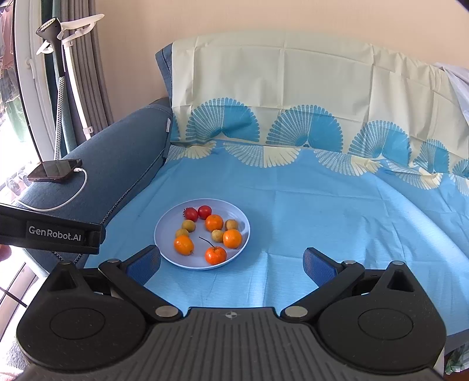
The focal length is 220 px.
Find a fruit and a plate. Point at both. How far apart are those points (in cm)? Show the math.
Fruit: pixel (232, 237), depth: about 41.1 cm
Plate: pixel (171, 220), depth: about 47.7 cm
Gap in the image plane: about 13.6 cm
Depth gap = 47.7 - 41.1 = 6.6 cm
Distance = sqrt(gap in the image plane^2 + depth gap^2) = sqrt(13.6^2 + 6.6^2) = 15.1 cm
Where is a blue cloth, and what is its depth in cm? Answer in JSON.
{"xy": [375, 220], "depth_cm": 46.0}
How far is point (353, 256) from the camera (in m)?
0.381
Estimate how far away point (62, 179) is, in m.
0.347
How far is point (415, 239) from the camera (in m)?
0.391
